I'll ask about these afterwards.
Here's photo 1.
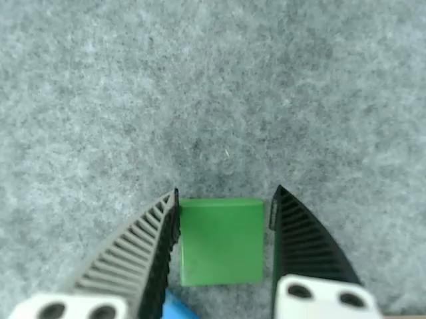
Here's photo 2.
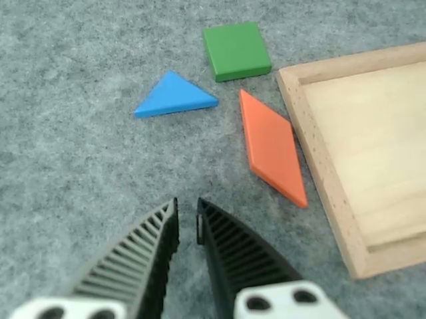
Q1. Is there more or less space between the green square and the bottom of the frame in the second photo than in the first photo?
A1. more

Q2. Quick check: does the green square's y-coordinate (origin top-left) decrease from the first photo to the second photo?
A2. yes

